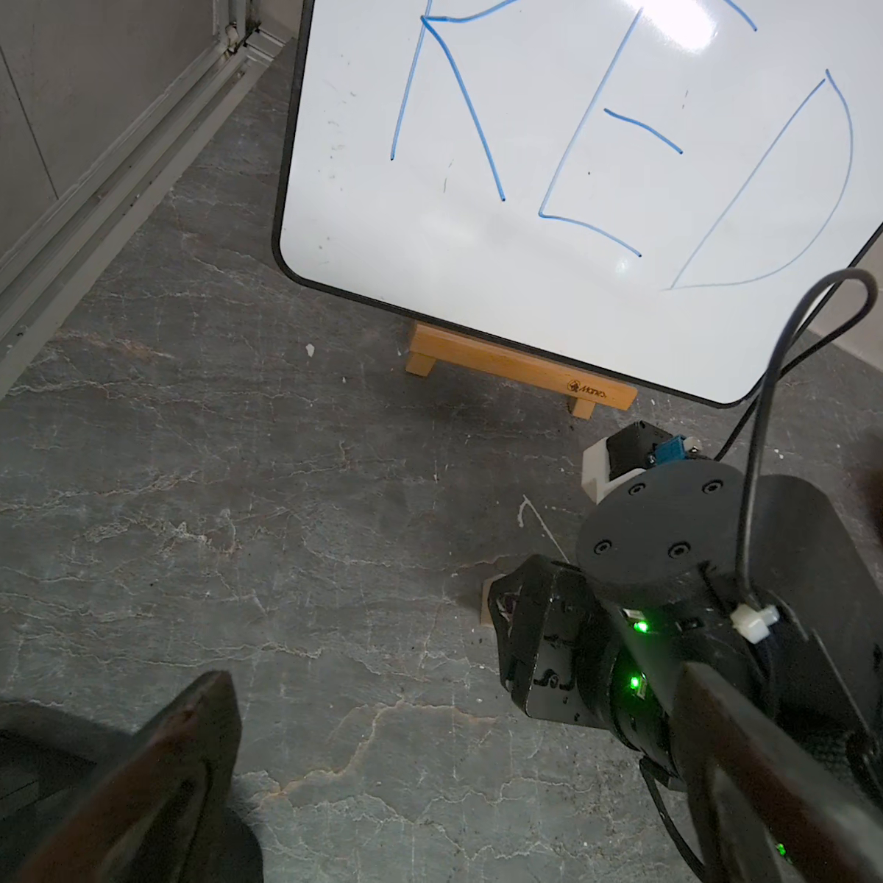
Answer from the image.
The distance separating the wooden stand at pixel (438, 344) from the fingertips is 0.284 m.
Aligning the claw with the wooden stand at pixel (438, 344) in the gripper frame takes 0.011 m left and 0.026 m down.
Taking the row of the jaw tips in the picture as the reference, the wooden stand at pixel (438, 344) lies above it.
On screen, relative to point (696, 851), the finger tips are higher.
